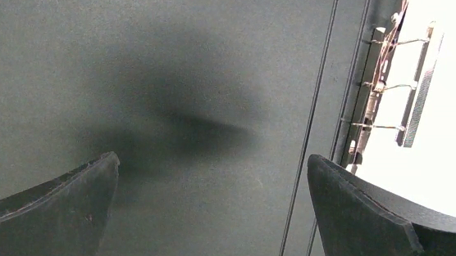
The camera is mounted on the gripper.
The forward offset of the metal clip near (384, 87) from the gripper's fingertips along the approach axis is 5.1cm.
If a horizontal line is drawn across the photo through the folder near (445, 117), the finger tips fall below it.
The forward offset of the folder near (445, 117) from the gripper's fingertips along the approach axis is 5.4cm.
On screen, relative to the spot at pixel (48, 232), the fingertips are higher.
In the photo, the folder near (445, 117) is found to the right of the gripper.
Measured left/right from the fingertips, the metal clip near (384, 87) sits 9.7cm to the right.
